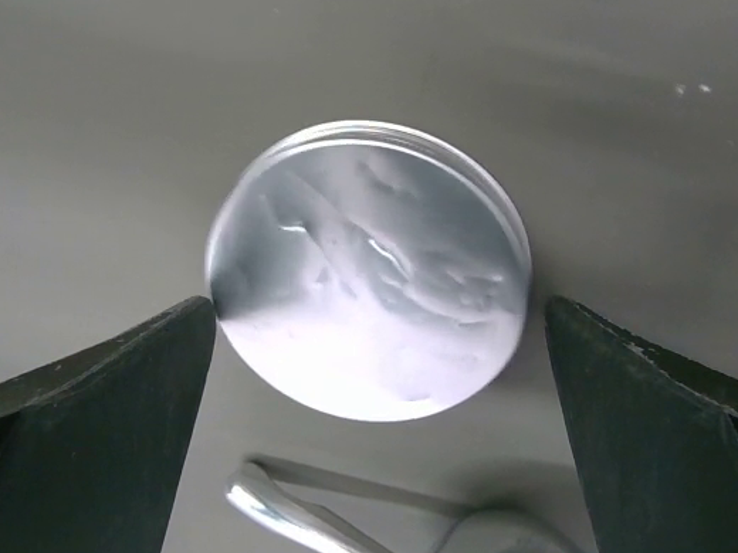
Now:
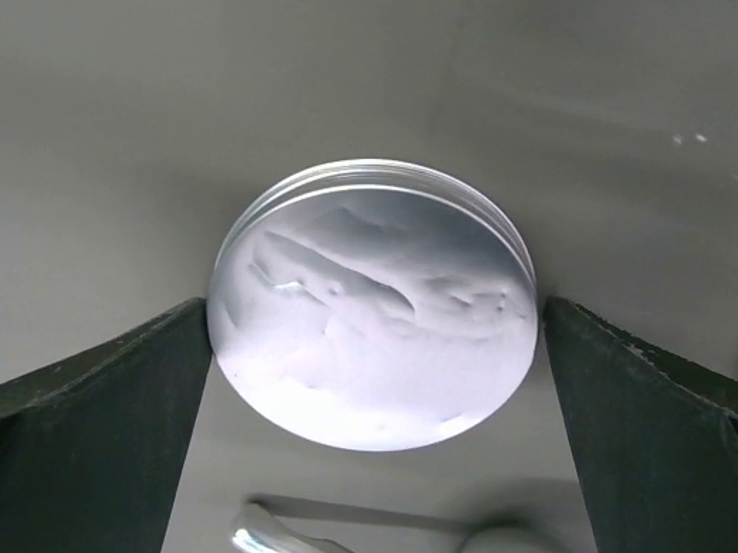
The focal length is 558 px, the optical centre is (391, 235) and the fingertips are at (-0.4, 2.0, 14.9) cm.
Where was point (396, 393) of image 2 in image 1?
[382, 364]
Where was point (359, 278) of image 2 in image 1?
[359, 235]
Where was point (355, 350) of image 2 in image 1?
[346, 310]
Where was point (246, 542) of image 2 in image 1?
[242, 500]
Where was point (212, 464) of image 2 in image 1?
[213, 419]
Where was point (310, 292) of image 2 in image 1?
[311, 240]
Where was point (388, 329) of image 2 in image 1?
[378, 294]
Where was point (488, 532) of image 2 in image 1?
[483, 514]
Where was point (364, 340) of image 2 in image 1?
[355, 301]
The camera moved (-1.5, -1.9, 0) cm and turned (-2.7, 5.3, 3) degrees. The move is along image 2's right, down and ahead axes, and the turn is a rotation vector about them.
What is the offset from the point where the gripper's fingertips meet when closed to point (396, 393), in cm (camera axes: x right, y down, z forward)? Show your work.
Match in image 1: (382, 364)
Lens distortion: small
With the camera's turn undone = (382, 364) rotated by (2.7, -5.3, -3) degrees = (337, 339)
Disparity in x = 337 - 396 = -59 px
Pixels from centre = 337 - 391 = -54 px
Depth = (focal length * move right - pixels from centre * move ahead) / disparity = (558 * (-1.5) - (-54) * 0) / (-59) = (-837 - 0) / (-59) = -837 / (-59) = 14.2 cm
Right of the camera = (x - centre x) * depth / focal length = (396 - 391) * 14.2 / 558 = 0.1 cm
Down from the camera = (y - centre y) * depth / focal length = (393 - 235) * 14.2 / 558 = 4.0 cm
From the fingertips = (right, down, depth) - fingertips = (0.1, 4.0, 14.2) - (-0.4, 2.0, 14.9) = (0.5, 2.0, -0.7) cm
Between the fingers? yes
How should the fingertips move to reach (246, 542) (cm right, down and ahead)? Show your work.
Match in image 1: (242, 500)
Lens distortion: small
With the camera's turn undone = (242, 500) rotated by (2.7, -5.3, -3) degrees = (203, 484)
Disparity in y = 484 - 542 = -58 px
Pixels from centre = 484 - 235 = 249 px
Depth = (focal length * move down - pixels from centre * move ahead) / disparity = (558 * (-1.9) - 249 * 0) / (-58) = (-1060.2 - 0) / (-58) = -1060.2 / (-58) = 18.3 cm
Right of the camera = (x - centre x) * depth / focal length = (246 - 391) * 18.3 / 558 = -4.8 cm
Down from the camera = (y - centre y) * depth / focal length = (542 - 235) * 18.3 / 558 = 10.1 cm
From the fingertips = (right, down, depth) - fingertips = (-4.8, 10.1, 18.3) - (-0.4, 2.0, 14.9) = (-4.4, 8.1, 3.4) cm
Between the fingers? no
